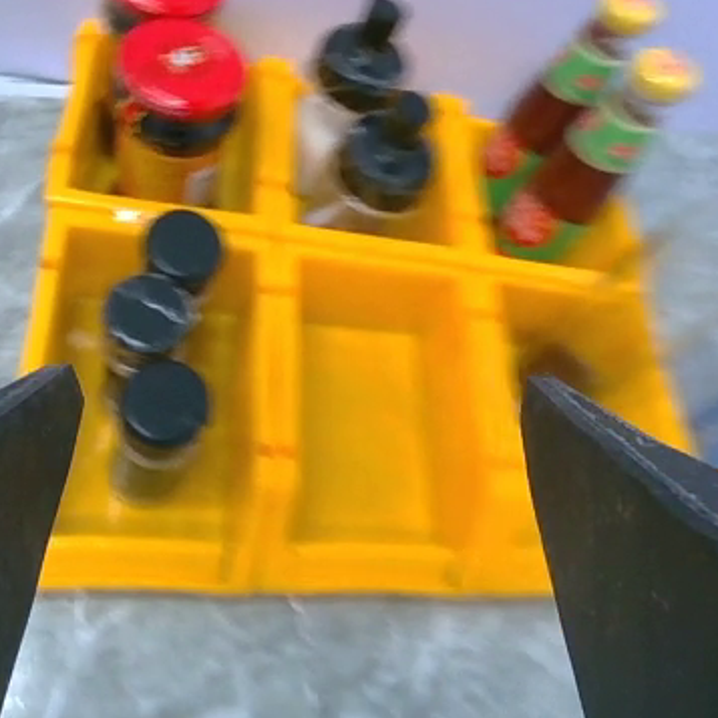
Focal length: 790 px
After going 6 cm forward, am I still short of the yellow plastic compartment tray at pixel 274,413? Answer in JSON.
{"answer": true}

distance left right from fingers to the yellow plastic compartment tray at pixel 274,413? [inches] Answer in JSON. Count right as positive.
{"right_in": -0.9}

